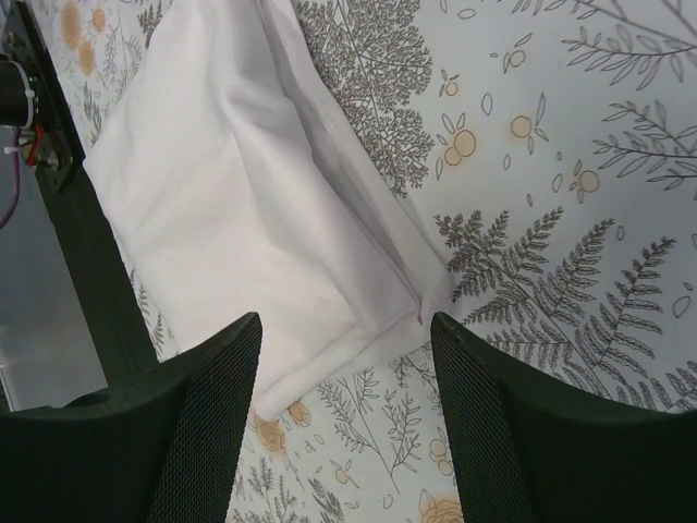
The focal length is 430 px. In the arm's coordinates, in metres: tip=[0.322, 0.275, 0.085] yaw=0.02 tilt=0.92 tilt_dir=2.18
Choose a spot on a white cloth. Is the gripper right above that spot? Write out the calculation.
White cloth: pixel (245, 201)
Spot straight below the gripper: (432, 289)
Gap right in the picture ≈ -0.100 m
Gap up in the picture ≈ 0.042 m
Picture right, in the arm's axes = (cos(yaw), sin(yaw)) = (cos(0.02), sin(0.02)) = (1.000, 0.020)
Picture up, in the arm's axes = (-sin(yaw), cos(yaw)) = (-0.020, 1.000)
Move = gap right * picture right + gap up * picture up = -0.100 * (1.000, 0.020) + 0.042 * (-0.020, 1.000) = (-0.101, 0.040) m
Target = tip + move = (0.322, 0.275) + (-0.101, 0.040) = (0.221, 0.315) m
Length of the move = sqrt((-0.101)^2 + 0.040^2) = 0.109 m
Lined up (within 0.02 m)? 0.109 >= 0.02, so no
